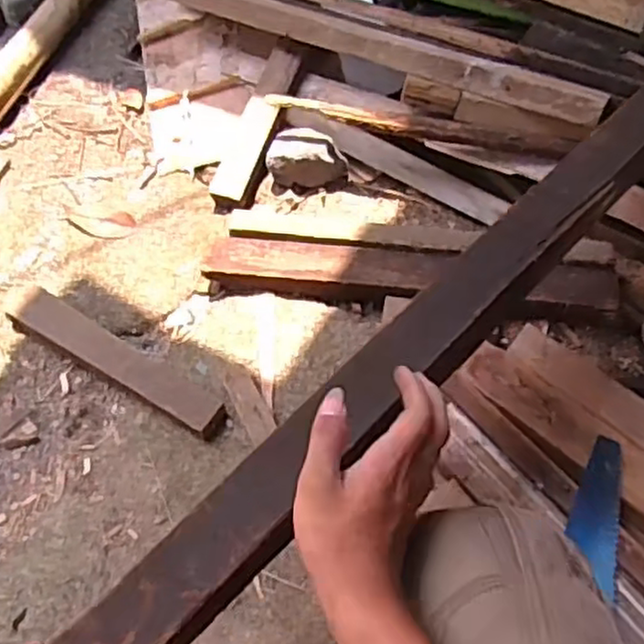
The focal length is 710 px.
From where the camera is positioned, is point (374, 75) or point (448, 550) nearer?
point (448, 550)

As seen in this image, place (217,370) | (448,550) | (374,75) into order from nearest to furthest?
(448,550) < (217,370) < (374,75)

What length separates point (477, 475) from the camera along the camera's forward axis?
2.631 ft

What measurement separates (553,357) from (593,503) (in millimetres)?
185

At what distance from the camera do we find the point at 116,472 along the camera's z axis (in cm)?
84.3

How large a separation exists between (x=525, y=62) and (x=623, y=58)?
159 millimetres

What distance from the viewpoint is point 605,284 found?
94.0 cm

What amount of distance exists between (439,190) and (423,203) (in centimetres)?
3.1

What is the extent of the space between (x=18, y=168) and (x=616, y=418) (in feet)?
3.15

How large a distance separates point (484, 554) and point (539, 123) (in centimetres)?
69.7

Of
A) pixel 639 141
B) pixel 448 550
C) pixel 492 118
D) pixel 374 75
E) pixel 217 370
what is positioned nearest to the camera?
pixel 448 550

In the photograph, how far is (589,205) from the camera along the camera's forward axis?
2.228ft

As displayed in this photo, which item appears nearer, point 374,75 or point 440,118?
point 440,118

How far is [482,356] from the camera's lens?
0.88 meters

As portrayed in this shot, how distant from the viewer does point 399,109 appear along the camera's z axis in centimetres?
106.5

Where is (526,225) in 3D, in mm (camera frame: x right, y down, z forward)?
(191, -91, 657)

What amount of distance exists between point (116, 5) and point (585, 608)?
132.6cm

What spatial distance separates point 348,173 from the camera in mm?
1100

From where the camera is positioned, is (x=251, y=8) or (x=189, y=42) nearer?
(x=251, y=8)

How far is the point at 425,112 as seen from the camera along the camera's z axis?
3.380ft

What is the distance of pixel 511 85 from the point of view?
97.8cm

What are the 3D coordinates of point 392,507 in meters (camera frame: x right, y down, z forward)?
(0.042, 0.110, 0.433)

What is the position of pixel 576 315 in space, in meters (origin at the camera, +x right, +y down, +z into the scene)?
(0.340, -0.010, 0.950)
